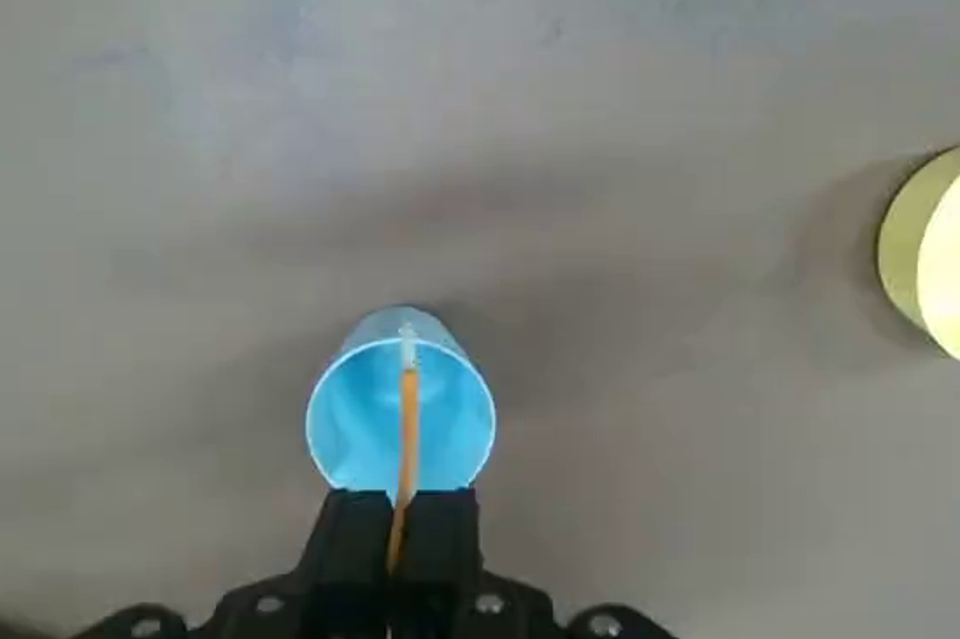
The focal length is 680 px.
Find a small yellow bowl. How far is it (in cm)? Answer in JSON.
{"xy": [950, 255], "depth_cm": 35.3}
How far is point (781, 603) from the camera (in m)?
0.417
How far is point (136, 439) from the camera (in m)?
0.353
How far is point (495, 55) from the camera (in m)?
0.315
